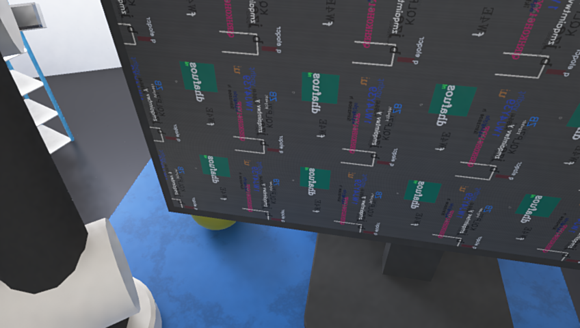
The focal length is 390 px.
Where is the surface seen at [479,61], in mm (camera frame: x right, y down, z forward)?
(126, -68, 261)

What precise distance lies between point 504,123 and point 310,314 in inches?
10.71

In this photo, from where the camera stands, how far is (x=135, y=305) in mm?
337

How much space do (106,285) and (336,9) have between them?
0.272 m

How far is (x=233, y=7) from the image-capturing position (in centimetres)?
26.6

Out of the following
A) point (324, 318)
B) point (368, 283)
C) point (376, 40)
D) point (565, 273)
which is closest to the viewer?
point (376, 40)

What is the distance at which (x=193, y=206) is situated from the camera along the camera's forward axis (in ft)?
1.383

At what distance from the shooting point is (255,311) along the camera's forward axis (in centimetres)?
43.8

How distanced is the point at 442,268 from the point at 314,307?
16.1cm

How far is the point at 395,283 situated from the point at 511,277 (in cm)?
14.4

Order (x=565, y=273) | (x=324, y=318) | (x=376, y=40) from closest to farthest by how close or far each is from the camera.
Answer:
1. (x=376, y=40)
2. (x=324, y=318)
3. (x=565, y=273)

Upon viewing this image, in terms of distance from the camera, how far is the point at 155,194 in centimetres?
57.0

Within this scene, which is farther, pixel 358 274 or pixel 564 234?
pixel 358 274

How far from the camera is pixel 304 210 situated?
0.394 m

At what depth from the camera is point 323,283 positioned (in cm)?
45.2

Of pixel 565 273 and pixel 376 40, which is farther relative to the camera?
pixel 565 273

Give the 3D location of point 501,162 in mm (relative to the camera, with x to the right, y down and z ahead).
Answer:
(168, -1, 313)

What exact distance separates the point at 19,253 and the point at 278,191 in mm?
212

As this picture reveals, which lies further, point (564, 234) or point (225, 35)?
point (564, 234)

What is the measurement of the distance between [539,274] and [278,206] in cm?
33.1

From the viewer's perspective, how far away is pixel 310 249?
49.8cm

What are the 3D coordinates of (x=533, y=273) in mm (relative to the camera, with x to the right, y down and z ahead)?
(291, 132, 472)

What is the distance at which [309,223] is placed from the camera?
1.334 ft
